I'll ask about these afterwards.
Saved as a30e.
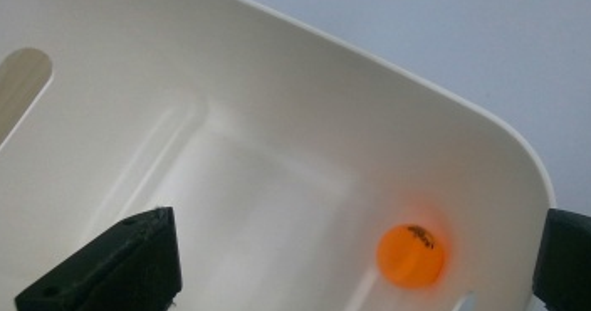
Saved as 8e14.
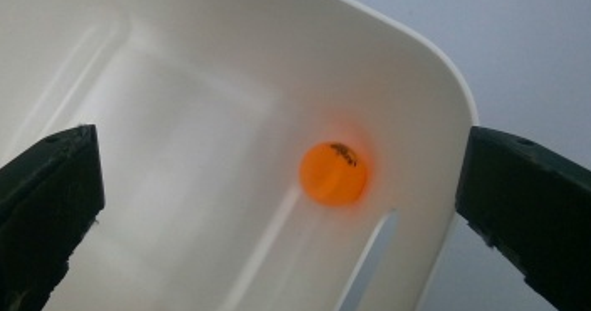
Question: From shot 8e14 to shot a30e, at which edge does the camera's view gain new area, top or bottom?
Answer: Top.

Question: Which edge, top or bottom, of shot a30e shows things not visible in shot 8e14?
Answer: Top.

